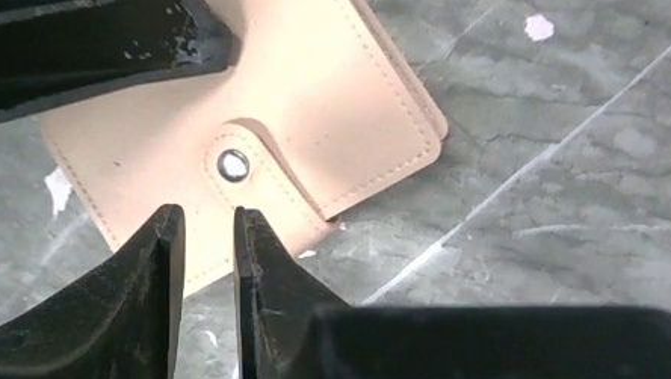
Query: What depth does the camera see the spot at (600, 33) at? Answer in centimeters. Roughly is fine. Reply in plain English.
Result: The z-distance from the camera to the spot at (600, 33) is 18 centimeters.
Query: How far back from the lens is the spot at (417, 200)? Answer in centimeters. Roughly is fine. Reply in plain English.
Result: From the lens, the spot at (417, 200) is about 20 centimeters away.
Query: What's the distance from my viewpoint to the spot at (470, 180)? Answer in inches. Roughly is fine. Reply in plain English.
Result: In camera coordinates, the spot at (470, 180) has a depth of 8 inches.
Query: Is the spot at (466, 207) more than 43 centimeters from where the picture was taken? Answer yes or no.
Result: no
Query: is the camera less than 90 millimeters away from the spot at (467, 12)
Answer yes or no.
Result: no
